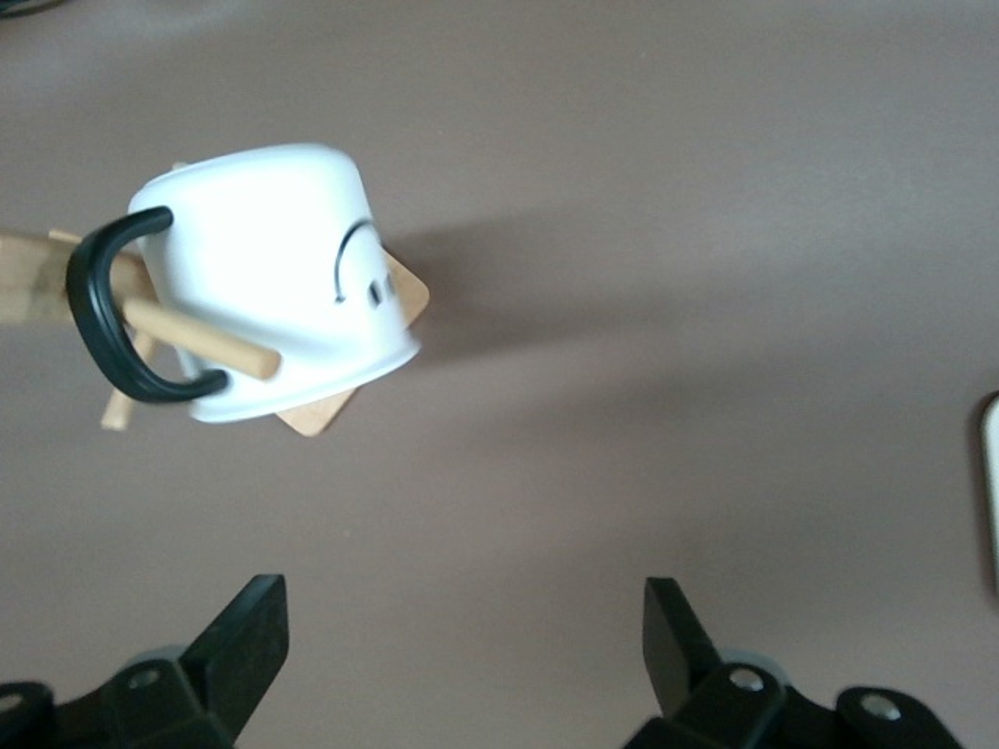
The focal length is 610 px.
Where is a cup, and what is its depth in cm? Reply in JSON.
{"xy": [258, 241], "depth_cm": 20.8}
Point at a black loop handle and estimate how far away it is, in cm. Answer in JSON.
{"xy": [88, 272], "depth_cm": 18.4}
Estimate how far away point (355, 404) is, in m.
0.511
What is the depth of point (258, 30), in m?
0.479
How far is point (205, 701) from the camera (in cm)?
11.4
